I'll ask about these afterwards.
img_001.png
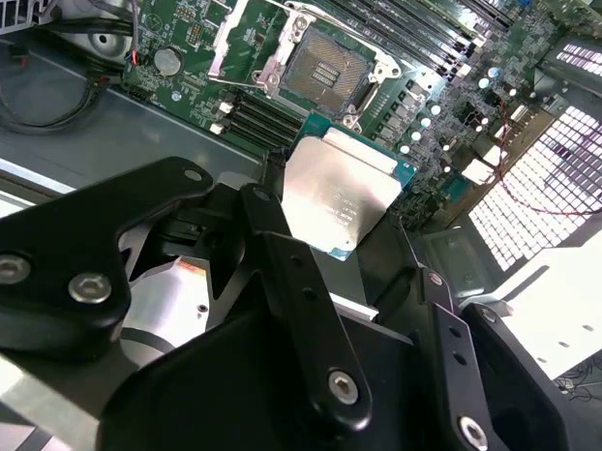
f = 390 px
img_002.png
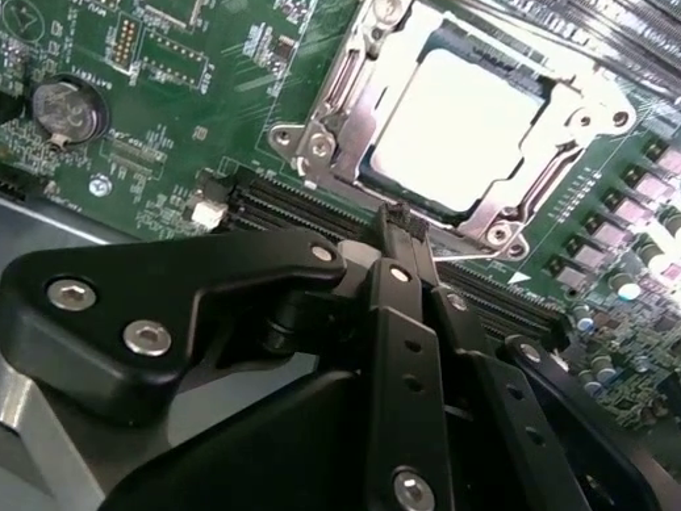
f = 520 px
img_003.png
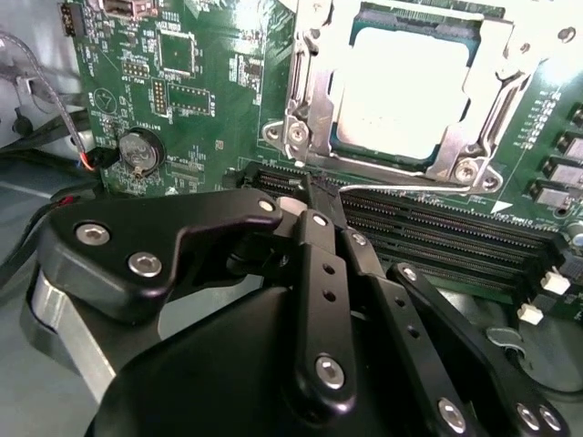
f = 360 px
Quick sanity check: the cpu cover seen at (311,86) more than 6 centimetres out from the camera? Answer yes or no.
Yes.
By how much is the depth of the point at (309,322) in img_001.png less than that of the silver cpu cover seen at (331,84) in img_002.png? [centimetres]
8.7 centimetres.
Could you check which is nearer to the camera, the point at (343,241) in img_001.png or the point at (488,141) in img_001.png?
The point at (343,241) in img_001.png.
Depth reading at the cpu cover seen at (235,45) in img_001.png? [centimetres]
Approx. 29.1 centimetres.
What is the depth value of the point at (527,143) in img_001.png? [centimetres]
Approx. 30.1 centimetres.
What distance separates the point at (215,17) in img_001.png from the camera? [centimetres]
Approx. 28.0 centimetres.
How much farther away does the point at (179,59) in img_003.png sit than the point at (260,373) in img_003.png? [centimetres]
Approx. 8.6 centimetres.
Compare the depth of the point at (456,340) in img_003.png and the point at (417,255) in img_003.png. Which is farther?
The point at (417,255) in img_003.png.
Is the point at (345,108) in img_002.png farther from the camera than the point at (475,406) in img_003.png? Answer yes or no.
Yes.
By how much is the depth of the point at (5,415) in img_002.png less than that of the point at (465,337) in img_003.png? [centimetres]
2.2 centimetres.
